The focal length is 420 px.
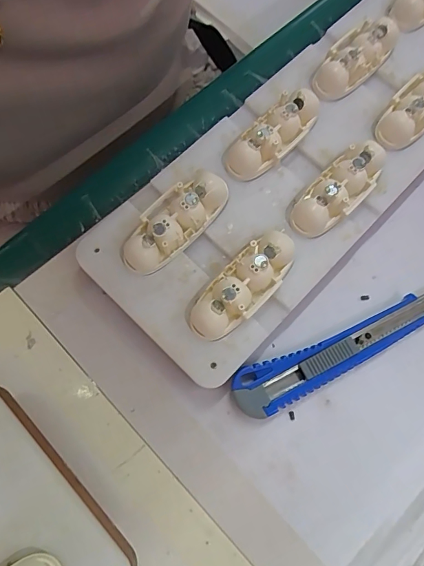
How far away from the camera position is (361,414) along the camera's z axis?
211mm

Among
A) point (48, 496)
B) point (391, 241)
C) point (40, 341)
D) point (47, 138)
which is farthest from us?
point (47, 138)

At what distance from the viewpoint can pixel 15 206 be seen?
1.317ft

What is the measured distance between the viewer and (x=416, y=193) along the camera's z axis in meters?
0.248

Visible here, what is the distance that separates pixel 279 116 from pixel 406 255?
10.4cm

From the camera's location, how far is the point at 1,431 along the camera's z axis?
0.520ft

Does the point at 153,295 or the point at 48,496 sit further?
the point at 153,295

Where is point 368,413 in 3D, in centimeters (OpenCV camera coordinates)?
(7.9, 6.6, 21.1)

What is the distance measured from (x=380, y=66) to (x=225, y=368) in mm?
199

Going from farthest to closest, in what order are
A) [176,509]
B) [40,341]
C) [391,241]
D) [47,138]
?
1. [47,138]
2. [391,241]
3. [40,341]
4. [176,509]

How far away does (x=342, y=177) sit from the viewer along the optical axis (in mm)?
213

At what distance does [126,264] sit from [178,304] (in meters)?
0.034

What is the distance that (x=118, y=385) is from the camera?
8.21 inches

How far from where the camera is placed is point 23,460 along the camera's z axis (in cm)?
15.7

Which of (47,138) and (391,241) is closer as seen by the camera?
(391,241)

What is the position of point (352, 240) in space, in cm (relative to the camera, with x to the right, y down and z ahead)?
(7.2, -2.2, 21.5)

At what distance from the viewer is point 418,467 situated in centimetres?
20.2

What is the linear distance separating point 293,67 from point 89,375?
0.679 ft

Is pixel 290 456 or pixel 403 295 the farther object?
pixel 403 295

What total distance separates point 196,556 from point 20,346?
0.425 feet

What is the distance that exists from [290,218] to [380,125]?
0.077 m

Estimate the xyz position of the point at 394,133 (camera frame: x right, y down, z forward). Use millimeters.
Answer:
(98, -80, 225)

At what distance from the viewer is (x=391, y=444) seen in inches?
8.11
